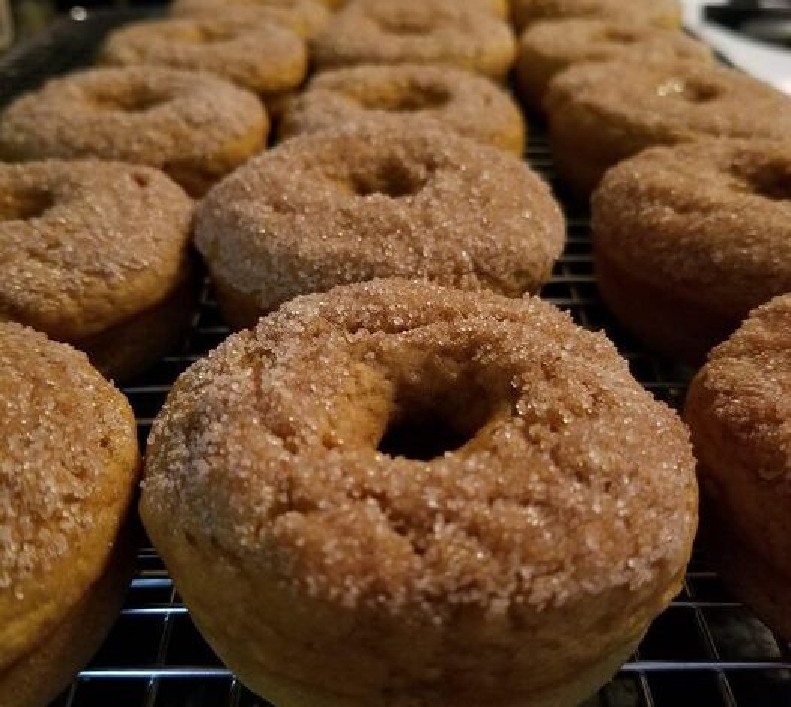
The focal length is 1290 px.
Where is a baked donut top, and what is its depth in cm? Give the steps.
Position in the image: (414, 515)
Edges: (157, 429), (694, 479)
Size in pixels = sqrt((694 - 157)^2 + (479 - 429)^2) = 539 px
Actual size ≈ 8.3 cm
Distance from the camera = focal length * actual size / size in pixels = 1290 * 8.3 / 539 = 19.9 cm
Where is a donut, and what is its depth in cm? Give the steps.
Position in the image: (376, 218)
Edges: (196, 230), (557, 206)
Size in pixels = sqrt((557 - 196)^2 + (230 - 206)^2) = 362 px
Actual size ≈ 7.4 cm
Distance from the camera = focal length * actual size / size in pixels = 1290 * 7.4 / 362 = 26.4 cm
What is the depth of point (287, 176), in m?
0.273
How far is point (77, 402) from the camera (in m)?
0.216
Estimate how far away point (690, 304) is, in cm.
26.4
